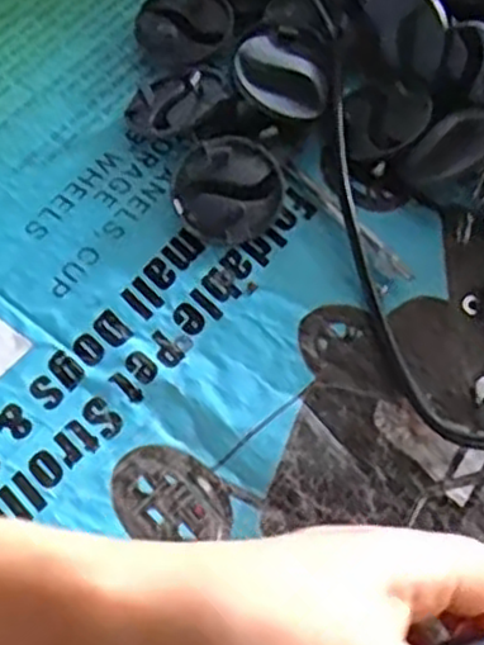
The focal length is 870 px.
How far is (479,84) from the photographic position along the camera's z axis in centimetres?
46.8

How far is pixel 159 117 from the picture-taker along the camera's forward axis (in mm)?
480

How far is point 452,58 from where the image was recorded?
0.474m

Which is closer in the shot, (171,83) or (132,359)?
(132,359)

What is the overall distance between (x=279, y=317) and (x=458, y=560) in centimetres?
20.5

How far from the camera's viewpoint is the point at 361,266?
43.2 centimetres

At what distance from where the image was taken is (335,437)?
39.6 centimetres

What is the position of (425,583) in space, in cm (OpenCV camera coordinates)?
(4.9, 7.0, 23.1)

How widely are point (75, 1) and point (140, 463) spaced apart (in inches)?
12.49

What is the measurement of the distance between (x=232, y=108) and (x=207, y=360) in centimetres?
14.8

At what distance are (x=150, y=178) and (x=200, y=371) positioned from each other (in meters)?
0.122

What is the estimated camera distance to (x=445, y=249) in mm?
447

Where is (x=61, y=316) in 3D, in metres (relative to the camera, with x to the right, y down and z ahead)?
(-0.089, -0.003, 0.430)

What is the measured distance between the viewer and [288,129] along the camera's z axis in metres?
0.491

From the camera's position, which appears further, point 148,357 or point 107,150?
point 107,150

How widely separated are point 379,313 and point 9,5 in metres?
0.309

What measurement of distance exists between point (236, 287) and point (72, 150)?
13.0 centimetres

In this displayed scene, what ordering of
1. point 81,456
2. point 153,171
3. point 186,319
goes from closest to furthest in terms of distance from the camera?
point 81,456 → point 186,319 → point 153,171

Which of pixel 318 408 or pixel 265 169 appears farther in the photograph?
pixel 265 169

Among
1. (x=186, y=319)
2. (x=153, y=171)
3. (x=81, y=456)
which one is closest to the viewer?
(x=81, y=456)

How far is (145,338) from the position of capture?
16.58 inches

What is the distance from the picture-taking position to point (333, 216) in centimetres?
45.8

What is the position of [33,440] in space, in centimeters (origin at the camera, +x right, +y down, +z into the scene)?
(-9.5, 5.4, 39.2)
